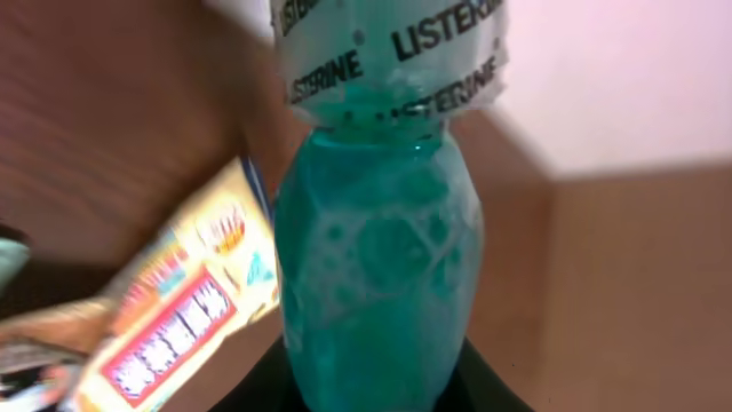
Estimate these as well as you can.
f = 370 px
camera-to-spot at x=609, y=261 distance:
0.744 metres
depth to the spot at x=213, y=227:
0.281 metres
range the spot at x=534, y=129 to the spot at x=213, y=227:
0.598 metres
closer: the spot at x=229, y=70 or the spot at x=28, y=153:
the spot at x=28, y=153
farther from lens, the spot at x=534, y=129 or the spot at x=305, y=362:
the spot at x=534, y=129
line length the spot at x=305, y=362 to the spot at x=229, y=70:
0.320 metres
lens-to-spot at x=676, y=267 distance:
0.668 metres
